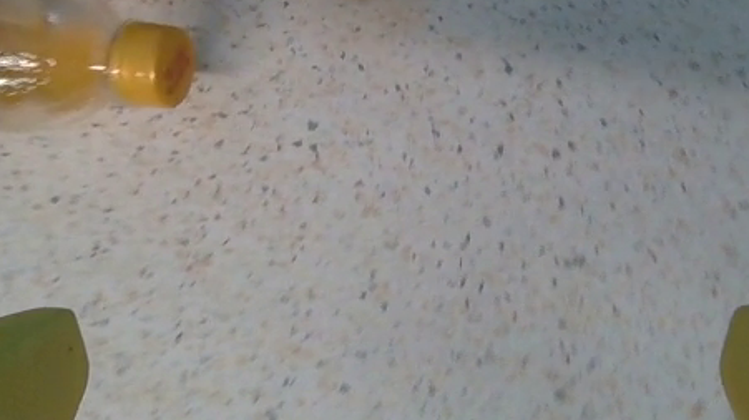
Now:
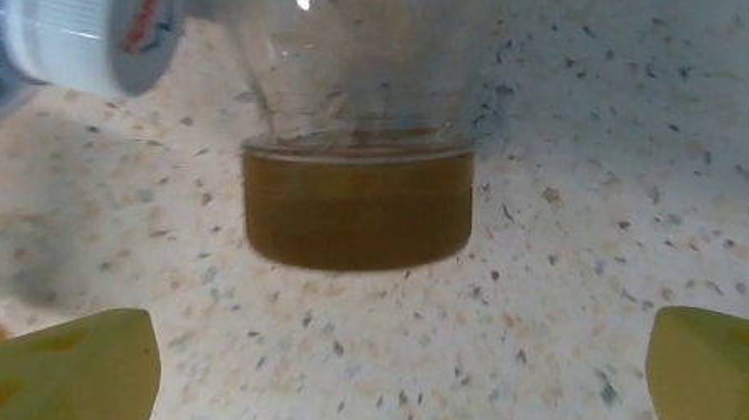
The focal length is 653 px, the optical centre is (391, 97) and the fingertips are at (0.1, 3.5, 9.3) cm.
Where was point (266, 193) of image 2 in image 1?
out of view
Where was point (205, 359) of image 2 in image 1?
[290, 84]
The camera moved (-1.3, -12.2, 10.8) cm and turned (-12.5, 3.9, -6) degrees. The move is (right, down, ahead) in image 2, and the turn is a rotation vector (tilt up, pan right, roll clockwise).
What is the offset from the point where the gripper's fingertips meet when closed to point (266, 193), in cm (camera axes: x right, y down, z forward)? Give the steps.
In image 1: out of view, so can't triangulate
Depth by eye ≈ 10.0 cm
Right of the camera = (x - centre x) × depth / focal length = (266 - 391) × 10.0 / 653 = -1.9 cm
Down from the camera = (y - centre y) × depth / focal length = (193 - 97) × 10.0 / 653 = 1.5 cm
Offset = (right, down, depth) - fingertips = (-1.9, 1.5, 10.0) - (0.1, 3.5, 9.3) = (-2.0, -2.0, 0.7) cm
Between the fingers? maybe
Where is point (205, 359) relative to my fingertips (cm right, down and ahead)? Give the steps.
In image 1: (290, 84)
Lens distortion: small
Without the rotation = (290, 84) rotated by (12.5, -3.9, 6) degrees = (250, -76)
Parallax in y = -76 - 359 = -435 px
Pixels from centre = -76 - 97 = -173 px
Depth = (focal length × move down - pixels from centre × move ahead) / parallax = (653 × (-12.2) - (-173) × 10.8) / (-435) = (-7966.6 - (-1868.4)) / (-435) = -6098.2 / (-435) = 14.0 cm
Right of the camera = (x - centre x) × depth / focal length = (205 - 391) × 14.0 / 653 = -4.0 cm
Down from the camera = (y - centre y) × depth / focal length = (359 - 97) × 14.0 / 653 = 5.6 cm
Offset = (right, down, depth) - fingertips = (-4.0, 5.6, 14.0) - (0.1, 3.5, 9.3) = (-4.1, 2.1, 4.7) cm
Between the fingers? no
